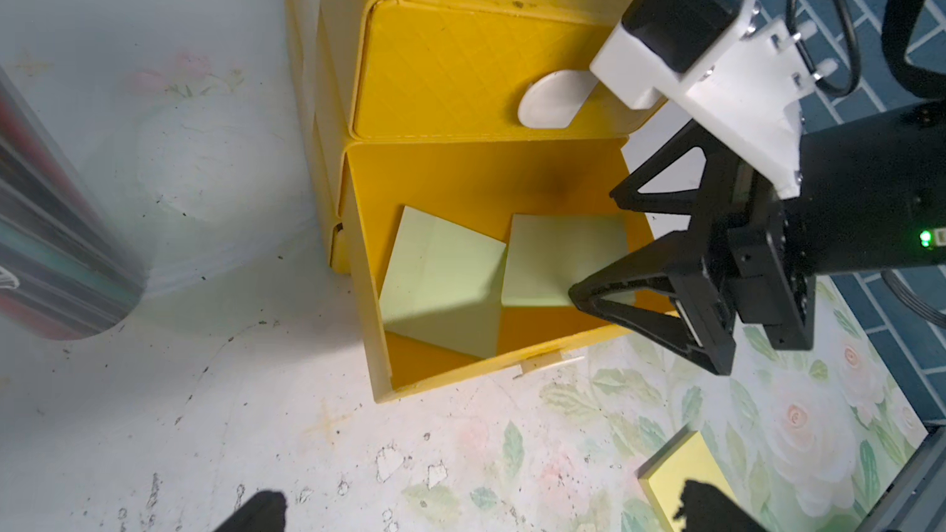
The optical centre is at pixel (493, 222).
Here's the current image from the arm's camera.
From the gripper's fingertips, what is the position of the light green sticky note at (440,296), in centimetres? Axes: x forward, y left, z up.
(16.9, 2.7, 2.5)
